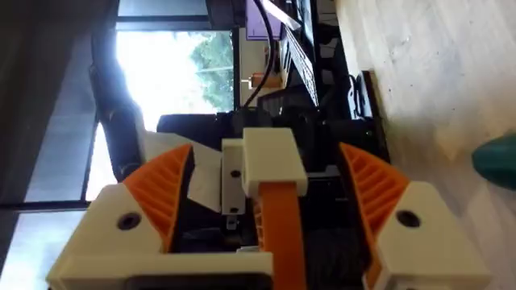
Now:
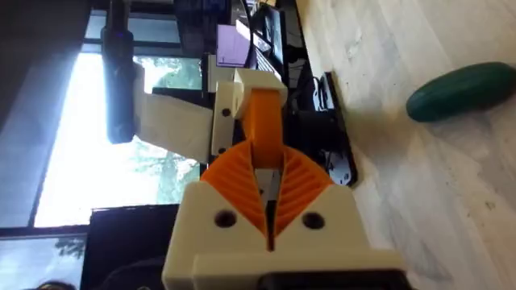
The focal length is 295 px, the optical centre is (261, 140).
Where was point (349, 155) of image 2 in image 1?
hidden
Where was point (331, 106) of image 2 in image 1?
[369, 114]
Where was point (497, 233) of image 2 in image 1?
out of view
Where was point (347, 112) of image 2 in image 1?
[388, 122]
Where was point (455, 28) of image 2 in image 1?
out of view
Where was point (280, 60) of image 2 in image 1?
[311, 42]
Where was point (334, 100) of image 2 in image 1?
[373, 106]
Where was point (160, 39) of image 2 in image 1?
[189, 12]
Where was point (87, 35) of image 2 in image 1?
[120, 13]
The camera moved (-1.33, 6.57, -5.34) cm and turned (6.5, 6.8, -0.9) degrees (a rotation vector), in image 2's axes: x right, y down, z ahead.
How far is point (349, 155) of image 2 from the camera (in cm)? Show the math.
Same point in image 1: hidden, so can't triangulate
Depth by eye ≈ 41.2 cm
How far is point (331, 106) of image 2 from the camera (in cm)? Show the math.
Same point in image 1: (369, 114)
Lens distortion: small
Corrected for the turn = (369, 114) rotated by (-6.5, -6.8, 0.9) degrees = (331, 149)
Parallax in y = 149 − 106 = 43 px
Pixels from centre = 149 − 140 = 9 px
Depth = (focal length × move down − pixels from centre × move ahead) / parallax = (295 × 6.57 − 9 × (-5.34)) / 43 = (1938.15 − (-48.06)) / 43 = 1986.21 / 43 = 46.2 cm
